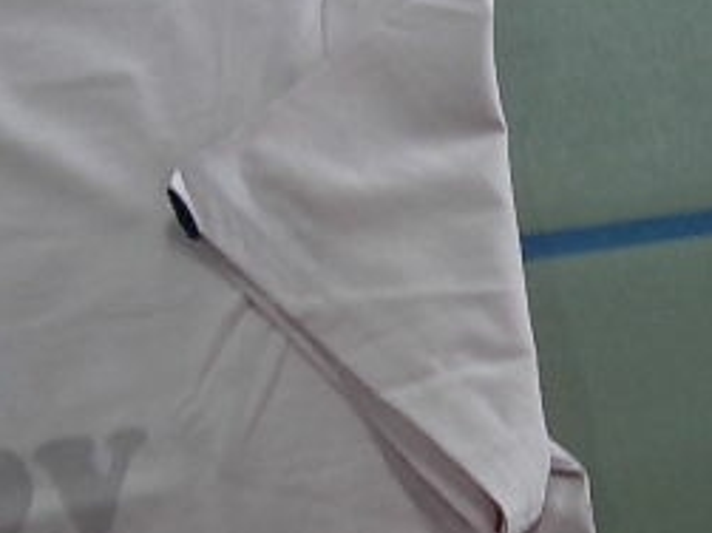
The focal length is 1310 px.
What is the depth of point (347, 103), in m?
0.448
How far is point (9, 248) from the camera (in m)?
0.430
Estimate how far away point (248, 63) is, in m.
0.452
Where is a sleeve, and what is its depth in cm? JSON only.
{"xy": [358, 202], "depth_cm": 43.5}
